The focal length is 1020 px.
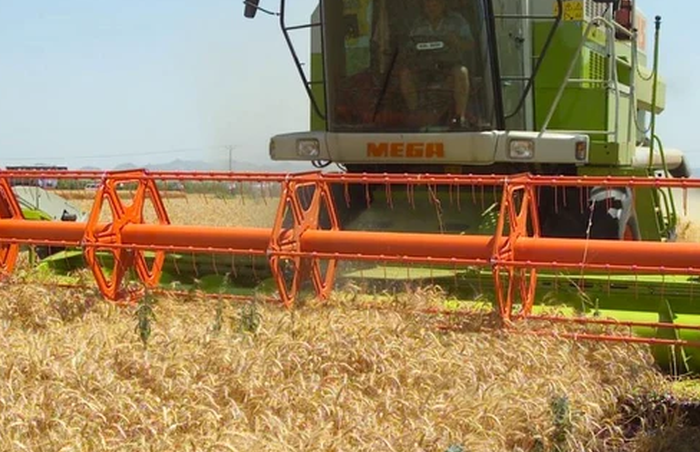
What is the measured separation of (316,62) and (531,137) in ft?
5.37

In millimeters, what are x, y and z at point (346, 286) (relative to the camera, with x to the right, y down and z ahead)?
(-17, 292, 4916)

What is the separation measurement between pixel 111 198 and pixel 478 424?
2847 mm

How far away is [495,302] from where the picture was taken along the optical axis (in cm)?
461

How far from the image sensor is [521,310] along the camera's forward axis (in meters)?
4.39

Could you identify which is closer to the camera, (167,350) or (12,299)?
(167,350)

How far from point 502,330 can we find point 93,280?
248 cm

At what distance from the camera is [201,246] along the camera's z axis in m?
4.81

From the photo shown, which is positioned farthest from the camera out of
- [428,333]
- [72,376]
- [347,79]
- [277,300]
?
[347,79]

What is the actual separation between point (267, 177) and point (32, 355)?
186 cm

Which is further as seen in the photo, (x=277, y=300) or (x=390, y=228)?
(x=390, y=228)

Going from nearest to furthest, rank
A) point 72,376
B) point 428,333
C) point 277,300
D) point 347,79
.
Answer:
point 72,376
point 428,333
point 277,300
point 347,79

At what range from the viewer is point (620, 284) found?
14.8 ft

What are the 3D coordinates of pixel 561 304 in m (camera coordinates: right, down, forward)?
(0.94, 0.35, 4.52)

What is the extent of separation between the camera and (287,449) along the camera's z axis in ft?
8.53

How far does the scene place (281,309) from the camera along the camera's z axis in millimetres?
4455

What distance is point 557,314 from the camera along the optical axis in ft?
13.9

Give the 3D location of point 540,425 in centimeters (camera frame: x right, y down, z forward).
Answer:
(55, 58, 293)

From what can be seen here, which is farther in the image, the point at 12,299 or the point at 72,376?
the point at 12,299

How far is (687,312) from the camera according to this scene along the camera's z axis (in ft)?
14.1

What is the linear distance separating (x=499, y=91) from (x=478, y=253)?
5.23 feet

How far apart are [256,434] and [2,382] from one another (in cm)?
88

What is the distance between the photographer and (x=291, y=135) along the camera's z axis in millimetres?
6075
